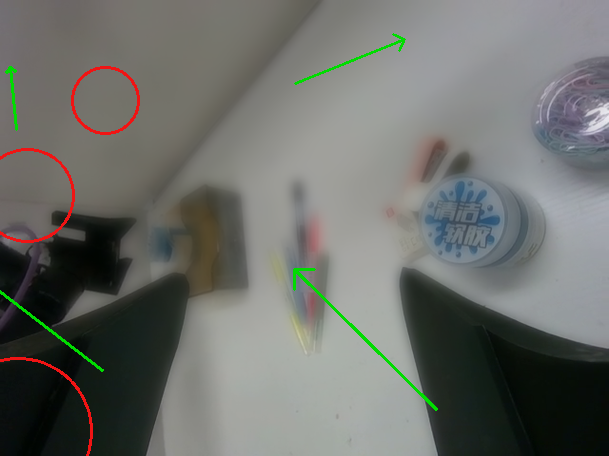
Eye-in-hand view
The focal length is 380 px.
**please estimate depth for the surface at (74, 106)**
It's about 59.8 centimetres away.

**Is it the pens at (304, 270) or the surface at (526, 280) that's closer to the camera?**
Pretty sure it's the surface at (526, 280).

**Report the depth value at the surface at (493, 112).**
Maybe 30.9 centimetres.

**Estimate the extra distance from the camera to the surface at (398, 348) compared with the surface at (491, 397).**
Close to 28.7 centimetres.

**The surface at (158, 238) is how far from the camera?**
Estimated at 65.7 centimetres.

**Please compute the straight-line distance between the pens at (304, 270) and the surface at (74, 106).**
roughly 46.5 centimetres

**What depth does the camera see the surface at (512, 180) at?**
Depth: 29.5 centimetres.

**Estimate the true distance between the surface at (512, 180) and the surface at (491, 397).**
26.3 centimetres or so.

